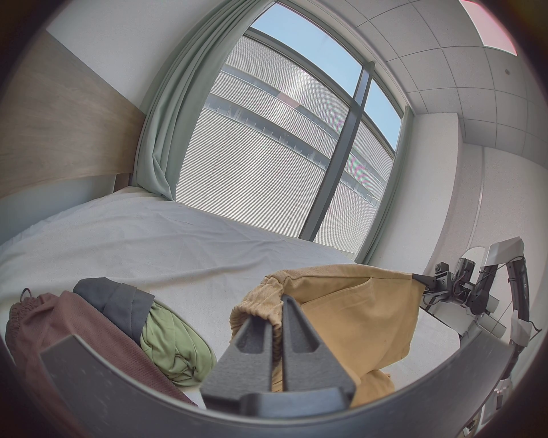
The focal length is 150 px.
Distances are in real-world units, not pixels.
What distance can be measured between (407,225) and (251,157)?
203.3cm

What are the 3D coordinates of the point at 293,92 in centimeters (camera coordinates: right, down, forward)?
(17.6, -115.7, 108.2)

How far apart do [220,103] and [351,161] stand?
138.6 cm

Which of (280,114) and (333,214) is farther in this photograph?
(333,214)

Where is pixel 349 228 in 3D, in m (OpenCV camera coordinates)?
(0.925, 0.107, 1.680)

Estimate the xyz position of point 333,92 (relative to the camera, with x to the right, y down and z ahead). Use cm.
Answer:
(64.2, -137.4, 121.2)

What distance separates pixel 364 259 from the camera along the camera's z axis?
5.927 feet

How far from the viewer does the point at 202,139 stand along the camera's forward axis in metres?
0.91

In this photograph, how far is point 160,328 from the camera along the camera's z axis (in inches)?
6.15

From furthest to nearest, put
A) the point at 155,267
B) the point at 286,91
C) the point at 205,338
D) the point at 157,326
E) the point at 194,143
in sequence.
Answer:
the point at 286,91 > the point at 194,143 > the point at 155,267 > the point at 205,338 > the point at 157,326

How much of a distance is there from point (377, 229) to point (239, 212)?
5.844 feet

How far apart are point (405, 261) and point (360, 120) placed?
1.82m

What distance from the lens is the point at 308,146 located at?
4.297ft

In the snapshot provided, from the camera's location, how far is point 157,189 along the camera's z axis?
0.76 m

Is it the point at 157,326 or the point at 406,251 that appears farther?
the point at 406,251

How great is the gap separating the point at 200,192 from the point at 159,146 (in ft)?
1.39

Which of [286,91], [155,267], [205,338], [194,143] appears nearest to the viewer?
[205,338]

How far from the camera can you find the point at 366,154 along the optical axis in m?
1.51

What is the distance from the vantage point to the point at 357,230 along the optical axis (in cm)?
174.3

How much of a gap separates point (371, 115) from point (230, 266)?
88.77 inches

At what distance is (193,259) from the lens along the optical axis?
16.66 inches

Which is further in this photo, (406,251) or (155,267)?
(406,251)

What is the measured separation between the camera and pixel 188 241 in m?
0.51
